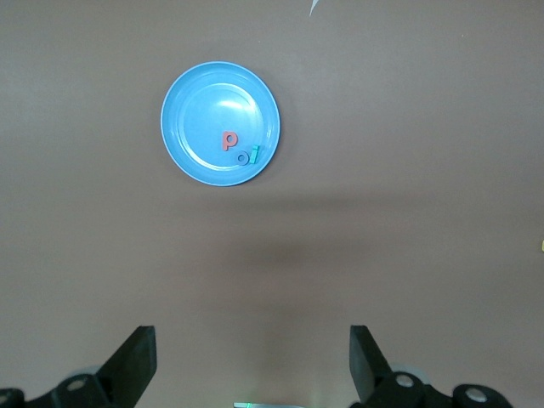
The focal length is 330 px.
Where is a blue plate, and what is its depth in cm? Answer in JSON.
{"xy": [219, 115], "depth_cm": 55.0}
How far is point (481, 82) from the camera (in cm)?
50.9
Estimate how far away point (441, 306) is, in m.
0.597
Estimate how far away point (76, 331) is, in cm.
68.1
